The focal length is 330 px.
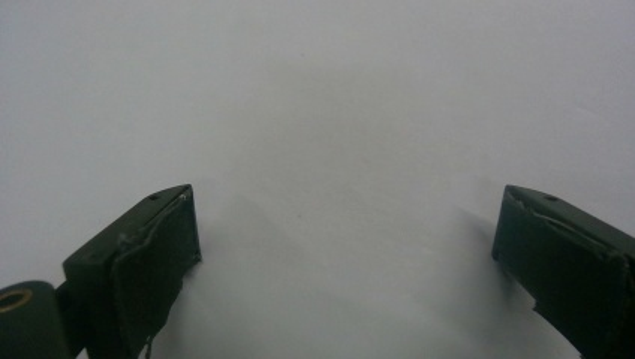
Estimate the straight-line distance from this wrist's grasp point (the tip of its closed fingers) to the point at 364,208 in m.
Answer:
0.011

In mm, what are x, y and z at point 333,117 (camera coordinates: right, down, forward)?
(7, -25, 132)

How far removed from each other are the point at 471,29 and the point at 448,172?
0.242 ft

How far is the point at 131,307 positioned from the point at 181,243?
0.90 inches

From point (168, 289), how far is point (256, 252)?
37mm

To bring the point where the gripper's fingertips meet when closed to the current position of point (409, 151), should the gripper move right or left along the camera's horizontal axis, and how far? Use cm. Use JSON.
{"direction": "right", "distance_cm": 2.7}

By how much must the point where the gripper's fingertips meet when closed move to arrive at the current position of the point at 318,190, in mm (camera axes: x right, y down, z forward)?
(-8, -2, 8)

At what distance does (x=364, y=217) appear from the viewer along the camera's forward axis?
117 millimetres

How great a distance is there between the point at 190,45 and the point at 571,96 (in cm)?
16.4

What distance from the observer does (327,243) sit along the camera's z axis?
0.111 m

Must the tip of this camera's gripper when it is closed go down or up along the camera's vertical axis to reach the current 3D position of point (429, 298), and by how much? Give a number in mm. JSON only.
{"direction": "down", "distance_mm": 32}

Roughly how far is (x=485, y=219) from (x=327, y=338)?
69 millimetres

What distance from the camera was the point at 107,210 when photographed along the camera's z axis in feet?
0.384

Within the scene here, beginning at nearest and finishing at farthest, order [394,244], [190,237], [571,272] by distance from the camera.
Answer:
[571,272] < [190,237] < [394,244]

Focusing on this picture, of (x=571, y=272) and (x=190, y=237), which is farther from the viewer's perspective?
(x=190, y=237)

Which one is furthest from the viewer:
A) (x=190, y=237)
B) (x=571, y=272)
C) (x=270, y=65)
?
(x=270, y=65)

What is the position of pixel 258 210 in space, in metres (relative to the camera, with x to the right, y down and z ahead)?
(-0.021, 0.011, 0.117)

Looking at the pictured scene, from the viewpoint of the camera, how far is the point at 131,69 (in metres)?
0.142

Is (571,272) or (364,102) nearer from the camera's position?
(571,272)

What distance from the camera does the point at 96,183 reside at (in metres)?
0.122

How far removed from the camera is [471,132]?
5.01 inches

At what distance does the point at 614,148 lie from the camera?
0.121 meters

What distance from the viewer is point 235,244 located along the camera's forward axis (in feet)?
0.363

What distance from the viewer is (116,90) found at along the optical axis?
13.8 cm

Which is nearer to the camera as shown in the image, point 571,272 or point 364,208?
point 571,272

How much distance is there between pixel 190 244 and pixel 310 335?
0.045 m

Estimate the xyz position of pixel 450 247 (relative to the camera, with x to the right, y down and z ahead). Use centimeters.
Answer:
(4.6, 2.4, 11.3)
